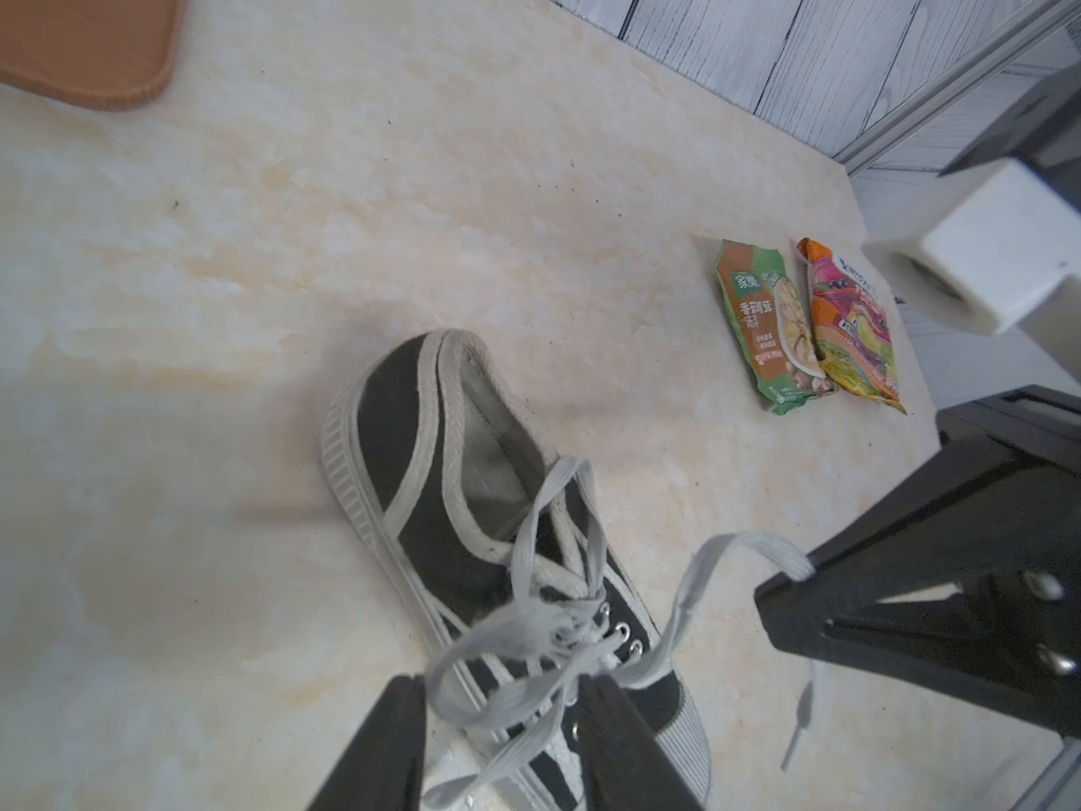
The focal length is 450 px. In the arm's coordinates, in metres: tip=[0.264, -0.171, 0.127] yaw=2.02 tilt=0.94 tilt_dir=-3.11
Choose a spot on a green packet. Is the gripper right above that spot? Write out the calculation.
Green packet: pixel (759, 294)
Spot straight below the gripper: (358, 652)
Gap right in the picture ≈ 0.315 m
Gap up in the picture ≈ 0.258 m
Picture right, in the arm's axes = (cos(yaw), sin(yaw)) = (cos(2.02), sin(2.02)) = (-0.434, 0.901)
Picture up, in the arm's axes = (-sin(yaw), cos(yaw)) = (-0.901, -0.434)
Move = gap right × picture right + gap up × picture up = 0.315 × (-0.434, 0.901) + 0.258 × (-0.901, -0.434) = (-0.369, 0.172) m
Target = tip + move = (0.264, -0.171) + (-0.369, 0.172) = (-0.105, 0.001) m
Length of the move = √((-0.369)² + 0.172²) = 0.407 m
Lined up (within 0.02 m)? 0.407 ≥ 0.02, so no
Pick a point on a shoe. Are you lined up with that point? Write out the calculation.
Shoe: pixel (457, 477)
Spot straight below the gripper: (358, 652)
Gap right in the picture ≈ 0.010 m
Gap up in the picture ≈ 0.054 m
Picture right, in the arm's axes = (cos(yaw), sin(yaw)) = (cos(2.02), sin(2.02)) = (-0.434, 0.901)
Picture up, in the arm's axes = (-sin(yaw), cos(yaw)) = (-0.901, -0.434)
Move = gap right × picture right + gap up × picture up = 0.010 × (-0.434, 0.901) + 0.054 × (-0.901, -0.434) = (-0.053, -0.014) m
Target = tip + move = (0.264, -0.171) + (-0.053, -0.014) = (0.211, -0.185) m
Length of the move = √((-0.053)² + (-0.014)²) = 0.055 m
Lined up (within 0.02 m)? 0.055 ≥ 0.02, so no
